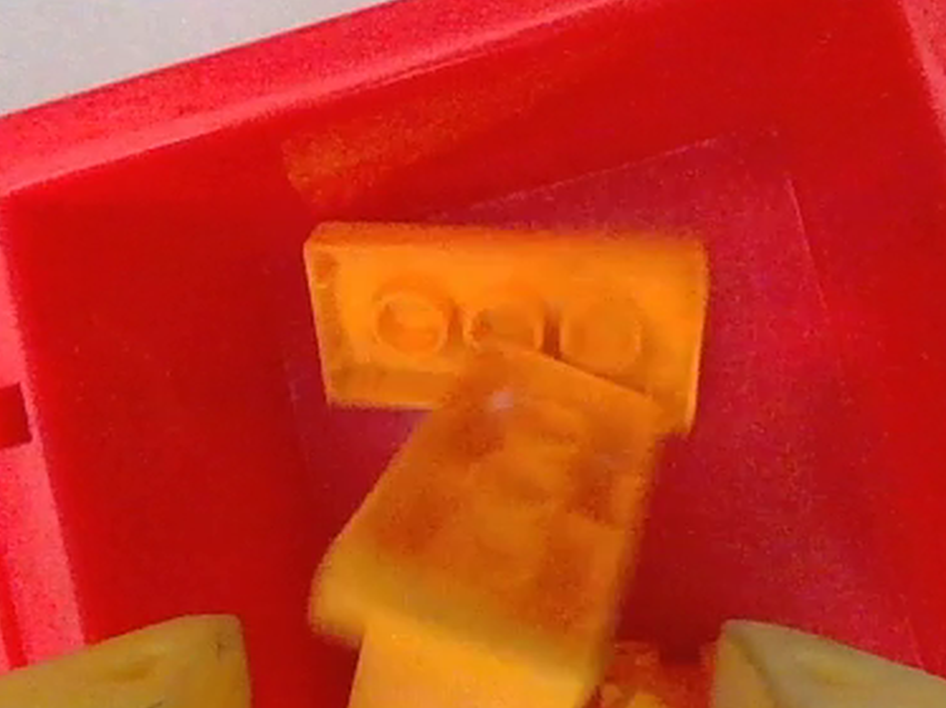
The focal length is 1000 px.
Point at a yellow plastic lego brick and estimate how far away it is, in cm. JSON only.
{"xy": [408, 299], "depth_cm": 15.1}
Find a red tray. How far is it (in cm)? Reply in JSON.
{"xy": [772, 72], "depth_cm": 14.0}
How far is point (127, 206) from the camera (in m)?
0.127
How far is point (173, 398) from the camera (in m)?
0.144
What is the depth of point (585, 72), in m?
0.122
